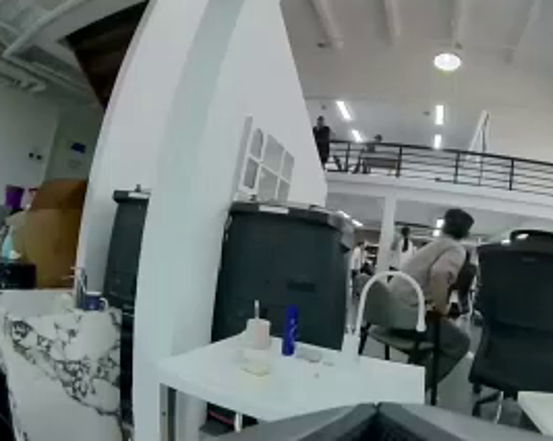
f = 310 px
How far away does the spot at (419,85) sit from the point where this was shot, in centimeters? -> ~605.4 cm
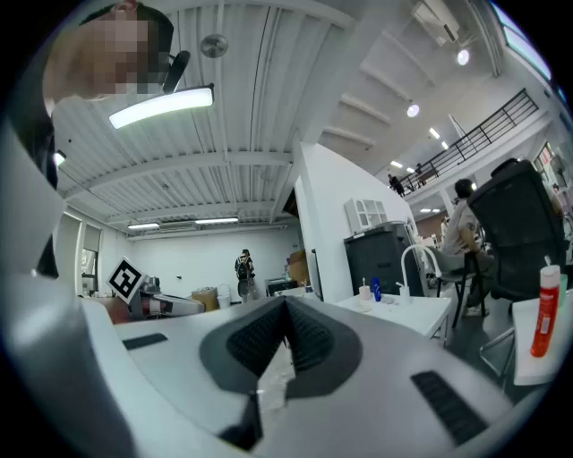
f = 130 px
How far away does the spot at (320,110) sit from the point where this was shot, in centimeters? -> ~114.2 cm
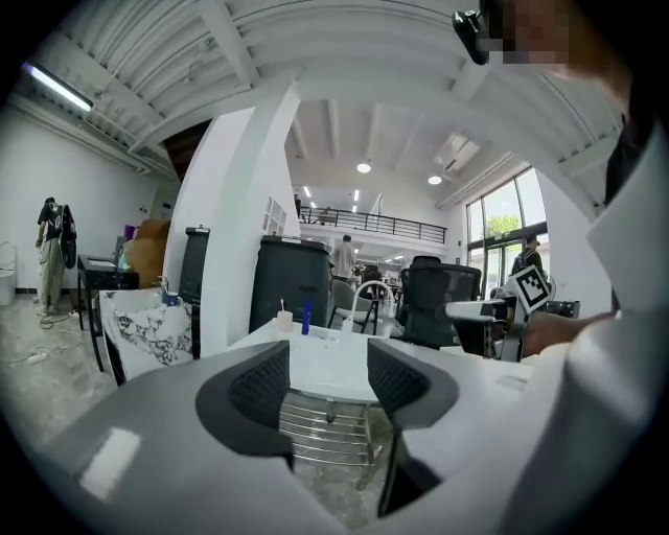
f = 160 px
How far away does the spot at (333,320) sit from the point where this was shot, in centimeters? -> ~181.5 cm
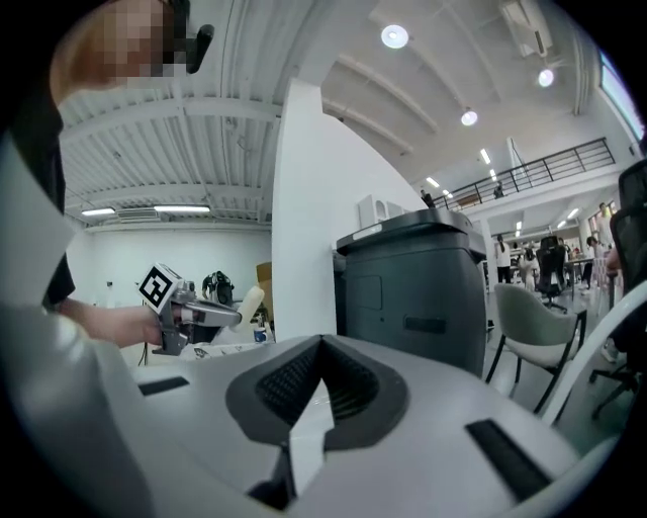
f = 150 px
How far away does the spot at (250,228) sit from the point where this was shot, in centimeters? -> ~359.1 cm
